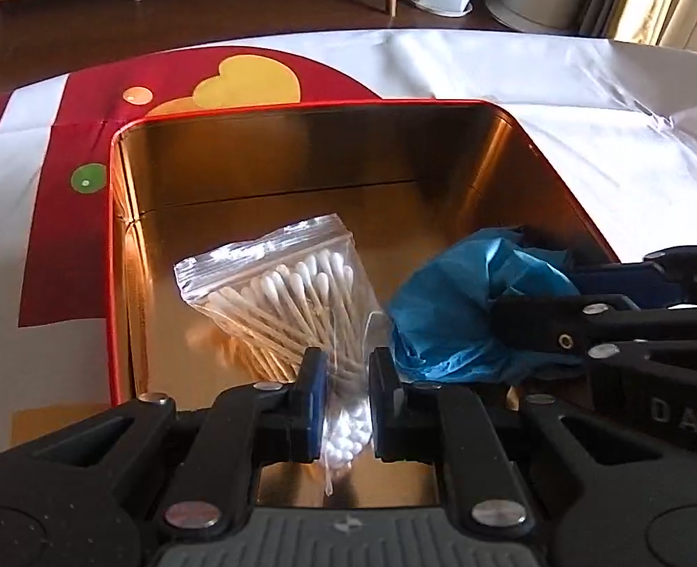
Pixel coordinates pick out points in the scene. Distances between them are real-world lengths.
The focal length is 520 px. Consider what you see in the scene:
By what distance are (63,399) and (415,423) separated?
0.144 m

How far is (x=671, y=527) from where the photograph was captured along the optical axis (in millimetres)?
52

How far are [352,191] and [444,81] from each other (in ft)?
0.495

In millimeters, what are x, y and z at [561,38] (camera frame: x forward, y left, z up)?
(439, -210, 235)

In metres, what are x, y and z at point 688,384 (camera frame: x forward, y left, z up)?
(0.084, -0.065, -0.021)

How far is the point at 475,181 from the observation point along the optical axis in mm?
255

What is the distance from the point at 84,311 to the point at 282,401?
0.451 ft

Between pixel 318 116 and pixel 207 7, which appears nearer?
pixel 318 116

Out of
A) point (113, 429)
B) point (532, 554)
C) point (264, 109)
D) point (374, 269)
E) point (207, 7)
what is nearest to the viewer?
point (532, 554)

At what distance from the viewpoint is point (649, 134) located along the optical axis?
0.365 metres

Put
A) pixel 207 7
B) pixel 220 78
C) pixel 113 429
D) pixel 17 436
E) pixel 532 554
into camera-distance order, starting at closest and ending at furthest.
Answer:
1. pixel 532 554
2. pixel 113 429
3. pixel 17 436
4. pixel 220 78
5. pixel 207 7

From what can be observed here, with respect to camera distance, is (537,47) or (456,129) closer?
(456,129)

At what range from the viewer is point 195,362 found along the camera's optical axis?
0.191m

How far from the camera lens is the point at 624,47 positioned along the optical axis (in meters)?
0.445

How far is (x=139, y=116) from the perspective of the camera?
0.905 feet

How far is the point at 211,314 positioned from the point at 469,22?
1.656 m

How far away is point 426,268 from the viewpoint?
0.607 ft

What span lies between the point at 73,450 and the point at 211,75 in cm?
29.1

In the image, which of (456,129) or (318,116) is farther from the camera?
(456,129)

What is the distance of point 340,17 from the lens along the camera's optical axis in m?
1.370

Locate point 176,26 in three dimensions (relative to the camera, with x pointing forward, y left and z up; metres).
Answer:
(1.223, 0.462, 0.677)

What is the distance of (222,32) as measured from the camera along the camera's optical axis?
123.3 centimetres

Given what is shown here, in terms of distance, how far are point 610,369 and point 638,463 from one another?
4.3cm
